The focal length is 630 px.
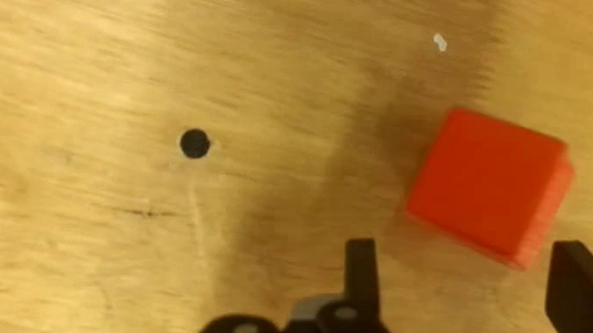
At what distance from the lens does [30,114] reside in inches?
7.94

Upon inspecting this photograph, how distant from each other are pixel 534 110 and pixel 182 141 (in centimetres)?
11.9

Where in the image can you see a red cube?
[492,185]

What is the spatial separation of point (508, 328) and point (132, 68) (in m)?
0.154

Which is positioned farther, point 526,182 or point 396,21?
point 396,21

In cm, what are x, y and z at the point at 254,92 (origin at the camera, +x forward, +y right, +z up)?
(20.8, -1.3, 2.3)

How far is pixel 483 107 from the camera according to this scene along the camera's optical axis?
21.4 cm

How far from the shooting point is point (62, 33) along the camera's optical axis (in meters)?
0.202

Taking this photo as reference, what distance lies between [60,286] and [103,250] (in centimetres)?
1.7

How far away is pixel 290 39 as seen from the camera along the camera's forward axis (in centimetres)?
20.8

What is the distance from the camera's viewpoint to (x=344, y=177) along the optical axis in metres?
0.211

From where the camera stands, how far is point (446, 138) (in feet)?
0.640

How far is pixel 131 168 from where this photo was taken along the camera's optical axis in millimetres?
205

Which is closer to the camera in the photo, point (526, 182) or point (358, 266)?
point (358, 266)

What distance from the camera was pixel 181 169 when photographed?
206 mm

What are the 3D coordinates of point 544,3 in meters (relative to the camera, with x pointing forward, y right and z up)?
(0.215, 0.084, 0.056)

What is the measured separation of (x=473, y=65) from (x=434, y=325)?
91 mm

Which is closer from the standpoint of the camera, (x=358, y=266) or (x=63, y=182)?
(x=358, y=266)
